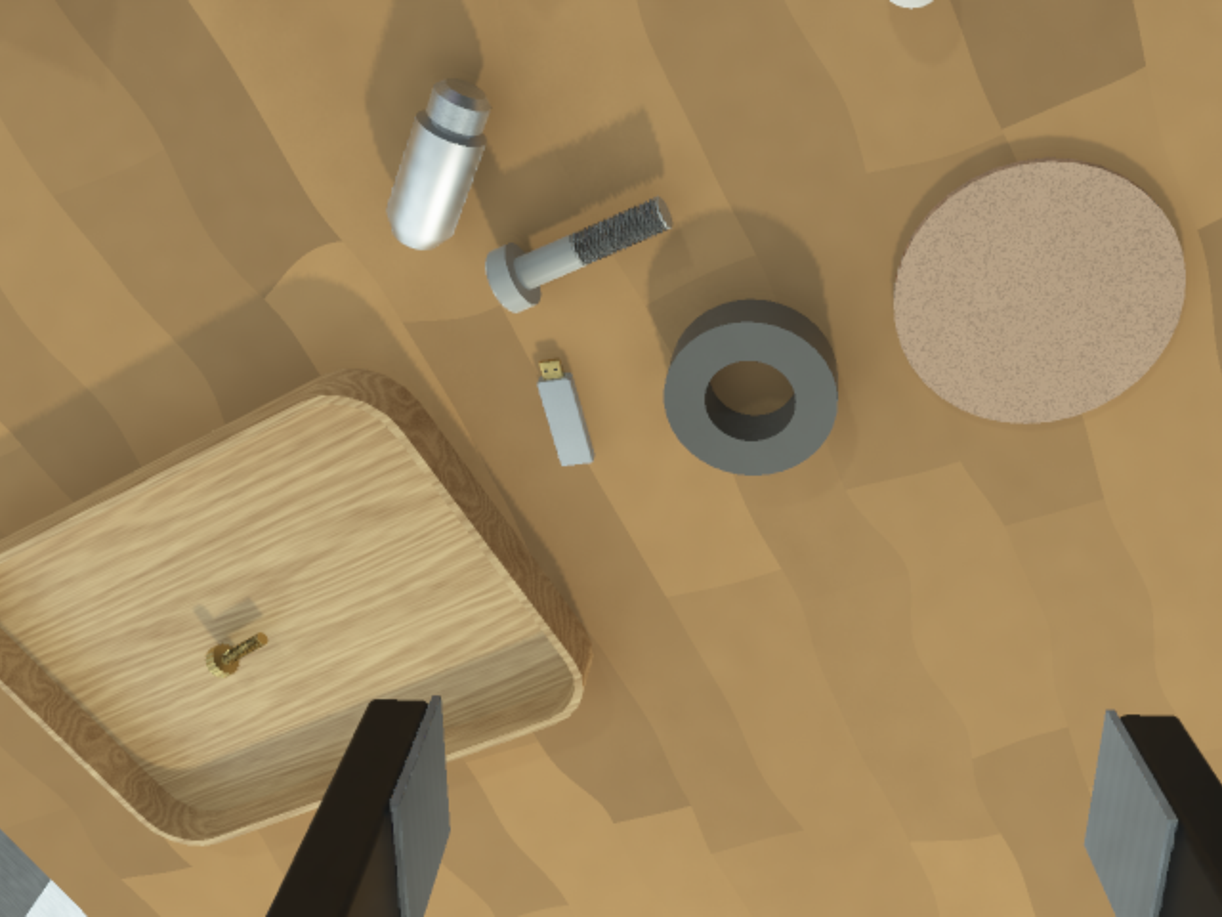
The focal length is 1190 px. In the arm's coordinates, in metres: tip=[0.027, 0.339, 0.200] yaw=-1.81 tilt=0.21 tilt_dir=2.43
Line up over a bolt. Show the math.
Bolt: pixel (569, 253)
Where the gripper would land: (815, 147)
Gap right in the image ≈ -0.079 m
Gap up in the image ≈ -0.035 m
Image right, in the arm's axes = (cos(yaw), sin(yaw)) = (cos(-1.81), sin(-1.81)) = (-0.237, -0.972)
Image up, in the arm's axes = (-sin(yaw), cos(yaw)) = (0.972, -0.237)
Move = gap right × image right + gap up × image up = -0.079 × (-0.237, -0.972) + (-0.035) × (0.972, -0.237) = (-0.015, 0.085) m
Target = tip + move = (0.027, 0.339) + (-0.015, 0.085) = (0.012, 0.424) m
Length of the move = √((-0.015)² + 0.085²) = 0.086 m
Lined up to begin with (within 0.02 m)? 0.086 ≥ 0.02, so no
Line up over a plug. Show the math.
Plug: pixel (438, 165)
Where the gripper would land: (815, 147)
Gap right in the image ≈ -0.119 m
Gap up in the image ≈ -0.004 m
Image right, in the arm's axes = (cos(yaw), sin(yaw)) = (cos(-1.81), sin(-1.81)) = (-0.237, -0.972)
Image up, in the arm's axes = (-sin(yaw), cos(yaw)) = (0.972, -0.237)
Move = gap right × image right + gap up × image up = -0.119 × (-0.237, -0.972) + (-0.004) × (0.972, -0.237) = (0.024, 0.117) m
Target = tip + move = (0.027, 0.339) + (0.024, 0.117) = (0.051, 0.456) m
Length of the move = √(0.024² + 0.117²) = 0.119 m
Lined up to begin with (within 0.02 m)? 0.119 ≥ 0.02, so no
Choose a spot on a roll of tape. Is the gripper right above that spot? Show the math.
Roll of tape: pixel (732, 428)
Where the gripper would land: (815, 147)
Gap right in the image ≈ -0.023 m
Gap up in the image ≈ -0.100 m
Image right, in the arm's axes = (cos(yaw), sin(yaw)) = (cos(-1.81), sin(-1.81)) = (-0.237, -0.972)
Image up, in the arm's axes = (-sin(yaw), cos(yaw)) = (0.972, -0.237)
Move = gap right × image right + gap up × image up = -0.023 × (-0.237, -0.972) + (-0.100) × (0.972, -0.237) = (-0.092, 0.046) m
Target = tip + move = (0.027, 0.339) + (-0.092, 0.046) = (-0.065, 0.385) m
Length of the move = √((-0.092)² + 0.046²) = 0.103 m
Lined up (within 0.02 m)? 0.103 ≥ 0.02, so no
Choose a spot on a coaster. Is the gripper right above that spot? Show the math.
Coaster: pixel (1039, 291)
Where the gripper would land: (815, 147)
Gap right in the image ≈ 0.078 m
Gap up in the image ≈ -0.045 m
Image right, in the arm's axes = (cos(yaw), sin(yaw)) = (cos(-1.81), sin(-1.81)) = (-0.237, -0.972)
Image up, in the arm's axes = (-sin(yaw), cos(yaw)) = (0.972, -0.237)
Move = gap right × image right + gap up × image up = 0.078 × (-0.237, -0.972) + (-0.045) × (0.972, -0.237) = (-0.062, -0.065) m
Target = tip + move = (0.027, 0.339) + (-0.062, -0.065) = (-0.035, 0.274) m
Length of the move = √((-0.062)² + (-0.065)²) = 0.090 m
Lined up (within 0.02 m)? 0.090 ≥ 0.02, so no
